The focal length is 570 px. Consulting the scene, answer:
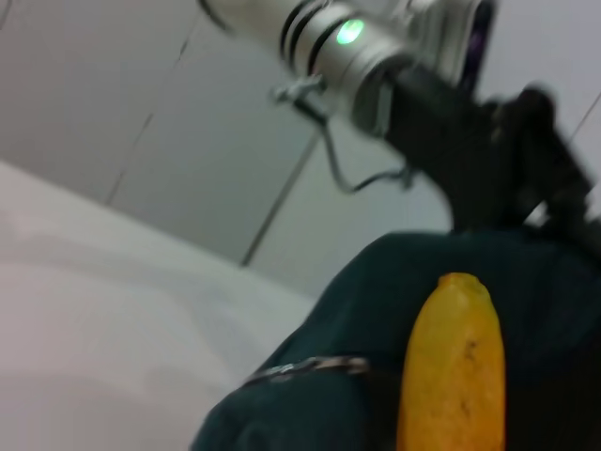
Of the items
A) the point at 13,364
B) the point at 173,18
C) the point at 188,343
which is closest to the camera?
the point at 13,364

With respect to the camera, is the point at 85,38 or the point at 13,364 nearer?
the point at 13,364

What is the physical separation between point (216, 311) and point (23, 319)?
0.703ft

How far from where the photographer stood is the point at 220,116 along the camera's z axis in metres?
0.992

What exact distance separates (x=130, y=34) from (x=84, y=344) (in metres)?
0.660

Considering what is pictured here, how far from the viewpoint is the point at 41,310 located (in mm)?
401

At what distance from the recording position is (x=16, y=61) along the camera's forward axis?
36.03 inches

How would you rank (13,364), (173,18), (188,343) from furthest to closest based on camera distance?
(173,18) > (188,343) > (13,364)

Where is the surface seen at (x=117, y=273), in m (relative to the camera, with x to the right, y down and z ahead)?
(-0.172, 0.042, 0.520)

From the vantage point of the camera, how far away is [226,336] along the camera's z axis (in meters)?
0.532

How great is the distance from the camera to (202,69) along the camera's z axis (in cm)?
95.5

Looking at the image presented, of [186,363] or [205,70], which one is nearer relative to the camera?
[186,363]

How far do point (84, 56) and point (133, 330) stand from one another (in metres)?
0.632

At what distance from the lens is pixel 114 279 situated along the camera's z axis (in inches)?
19.91

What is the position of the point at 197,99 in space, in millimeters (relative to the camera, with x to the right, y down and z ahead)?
(-186, -219, 973)

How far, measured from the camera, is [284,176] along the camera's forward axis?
1.068 meters

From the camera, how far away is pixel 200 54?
3.091 ft

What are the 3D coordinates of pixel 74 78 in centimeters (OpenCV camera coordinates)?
(-37.8, -24.3, 93.4)

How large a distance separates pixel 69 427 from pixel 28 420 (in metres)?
0.022

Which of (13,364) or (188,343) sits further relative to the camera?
(188,343)

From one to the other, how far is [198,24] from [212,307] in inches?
21.27

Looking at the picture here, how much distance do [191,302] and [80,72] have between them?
0.557 metres

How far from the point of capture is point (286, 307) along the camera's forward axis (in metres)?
0.696
